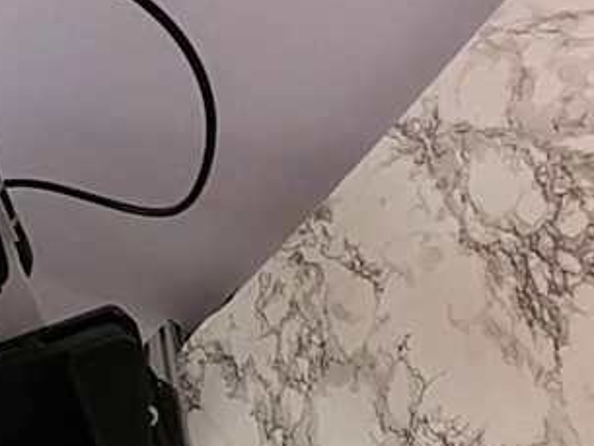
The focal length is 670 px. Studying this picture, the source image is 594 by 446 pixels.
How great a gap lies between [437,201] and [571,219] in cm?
14.4

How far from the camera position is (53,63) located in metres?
0.64

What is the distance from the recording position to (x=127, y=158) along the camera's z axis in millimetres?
701

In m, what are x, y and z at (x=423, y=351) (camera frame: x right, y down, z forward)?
(0.091, 0.090, 0.467)

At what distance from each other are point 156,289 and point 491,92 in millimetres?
430

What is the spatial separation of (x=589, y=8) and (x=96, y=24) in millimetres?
477

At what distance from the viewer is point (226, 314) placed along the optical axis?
707 mm

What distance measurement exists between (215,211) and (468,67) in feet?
1.04

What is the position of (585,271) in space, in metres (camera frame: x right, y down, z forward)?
(0.184, 0.029, 0.402)

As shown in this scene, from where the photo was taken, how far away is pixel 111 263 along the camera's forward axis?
74.0 centimetres

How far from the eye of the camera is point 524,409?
374mm

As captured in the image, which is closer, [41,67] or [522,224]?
[522,224]

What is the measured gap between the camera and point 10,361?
0.17 metres

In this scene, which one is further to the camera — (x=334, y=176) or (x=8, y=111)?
(x=334, y=176)

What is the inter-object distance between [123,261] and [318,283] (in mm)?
249

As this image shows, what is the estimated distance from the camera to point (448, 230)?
1.732 ft

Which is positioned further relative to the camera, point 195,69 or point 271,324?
point 195,69

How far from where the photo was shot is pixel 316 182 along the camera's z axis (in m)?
0.77

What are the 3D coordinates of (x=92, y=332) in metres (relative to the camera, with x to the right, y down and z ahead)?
(-0.060, 0.033, 0.191)

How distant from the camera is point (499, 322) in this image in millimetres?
432

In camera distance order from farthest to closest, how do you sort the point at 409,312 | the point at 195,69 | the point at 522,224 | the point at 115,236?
the point at 115,236
the point at 195,69
the point at 409,312
the point at 522,224

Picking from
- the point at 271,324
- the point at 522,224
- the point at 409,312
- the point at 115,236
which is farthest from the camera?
the point at 115,236

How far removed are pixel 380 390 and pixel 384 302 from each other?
0.274 ft
